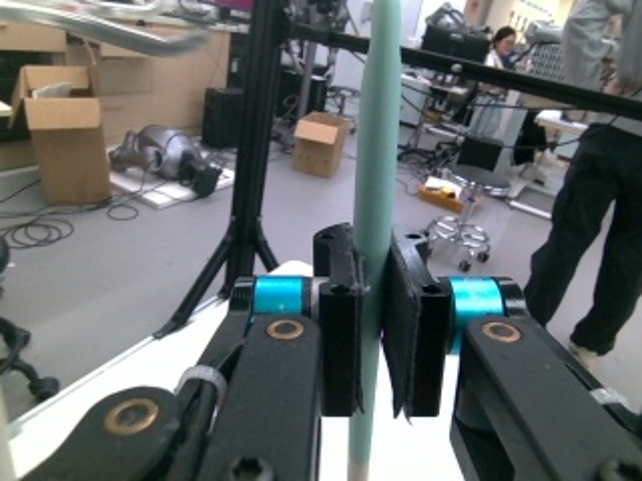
Judging by eye, the surface at (307, 193) is 2.7 m from the camera.
The distance separating the surface at (243, 35) and the surface at (63, 93) is roughly 1.6 m.
Weighing the surface at (159, 93) against the surface at (225, 257) for camera distance, the nearer is the surface at (225, 257).
The distance between the camera and the surface at (255, 183) comes out to 1.5 m.
The surface at (243, 35) lies at roughly 3.3 m from the camera.
Judging by eye, the surface at (63, 93) is 2.1 m from the camera.
The 3D distance between the surface at (225, 257) and the surface at (159, 93) comes to 1.8 m.
The camera sees the surface at (422, 89) at a depth of 3.8 m.
